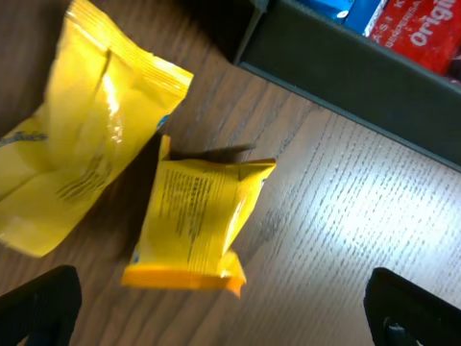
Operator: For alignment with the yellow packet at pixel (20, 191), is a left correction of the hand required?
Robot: yes
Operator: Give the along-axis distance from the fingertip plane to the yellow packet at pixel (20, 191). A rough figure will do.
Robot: 5 cm
